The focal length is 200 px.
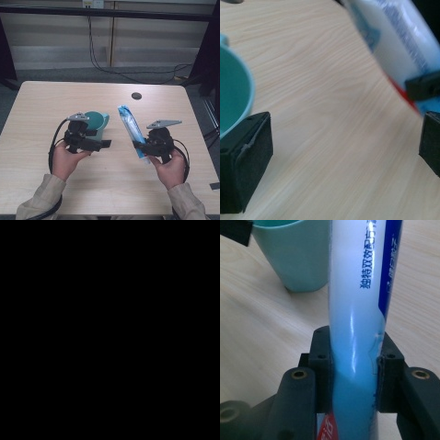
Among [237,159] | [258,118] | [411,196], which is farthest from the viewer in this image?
[411,196]

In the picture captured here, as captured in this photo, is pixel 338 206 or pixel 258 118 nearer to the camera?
pixel 258 118

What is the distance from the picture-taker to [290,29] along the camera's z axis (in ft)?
1.149

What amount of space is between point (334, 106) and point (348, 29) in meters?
0.234

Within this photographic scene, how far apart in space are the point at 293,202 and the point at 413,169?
0.537 ft

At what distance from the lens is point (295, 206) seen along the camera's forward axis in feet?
0.597

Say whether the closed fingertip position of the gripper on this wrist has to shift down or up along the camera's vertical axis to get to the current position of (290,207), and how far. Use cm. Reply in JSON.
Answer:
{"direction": "down", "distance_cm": 8.1}

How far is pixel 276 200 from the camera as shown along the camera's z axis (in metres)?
0.179

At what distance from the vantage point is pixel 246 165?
0.070 meters

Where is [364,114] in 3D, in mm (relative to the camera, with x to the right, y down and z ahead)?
(50, 6, 291)

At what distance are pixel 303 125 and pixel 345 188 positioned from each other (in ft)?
0.277

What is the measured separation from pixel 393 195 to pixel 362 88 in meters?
0.168

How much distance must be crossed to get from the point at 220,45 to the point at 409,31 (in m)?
0.135

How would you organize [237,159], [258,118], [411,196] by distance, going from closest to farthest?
[237,159], [258,118], [411,196]

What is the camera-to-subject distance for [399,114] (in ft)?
1.061

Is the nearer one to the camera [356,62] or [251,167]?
[251,167]

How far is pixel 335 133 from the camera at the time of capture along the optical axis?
25.0 centimetres

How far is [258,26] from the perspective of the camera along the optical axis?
1.058ft

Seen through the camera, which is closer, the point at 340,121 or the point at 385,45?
the point at 385,45

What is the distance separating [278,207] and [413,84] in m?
0.157

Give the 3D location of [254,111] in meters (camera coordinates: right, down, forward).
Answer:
(-0.086, 0.002, 0.226)

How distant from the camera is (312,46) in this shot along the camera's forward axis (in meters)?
0.345

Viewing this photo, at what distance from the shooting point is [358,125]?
0.274 m

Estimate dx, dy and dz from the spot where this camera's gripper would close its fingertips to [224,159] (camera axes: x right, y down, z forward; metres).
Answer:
(-0.041, 0.008, -0.053)

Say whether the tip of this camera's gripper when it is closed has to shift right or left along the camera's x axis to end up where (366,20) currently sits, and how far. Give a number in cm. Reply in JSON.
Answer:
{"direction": "right", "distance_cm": 1.9}

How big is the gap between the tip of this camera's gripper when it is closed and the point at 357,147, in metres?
0.143

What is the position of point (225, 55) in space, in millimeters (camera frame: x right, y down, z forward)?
(-69, -36, 130)
